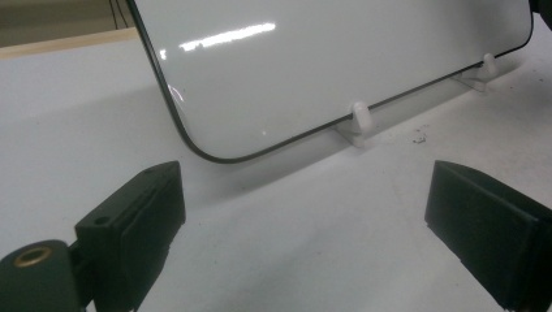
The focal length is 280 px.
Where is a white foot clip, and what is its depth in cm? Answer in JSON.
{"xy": [356, 128], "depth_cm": 21.1}
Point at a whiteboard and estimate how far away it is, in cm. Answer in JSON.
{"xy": [267, 64], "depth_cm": 17.8}
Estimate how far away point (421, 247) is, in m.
0.167
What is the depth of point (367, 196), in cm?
19.1
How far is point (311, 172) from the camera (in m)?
0.205
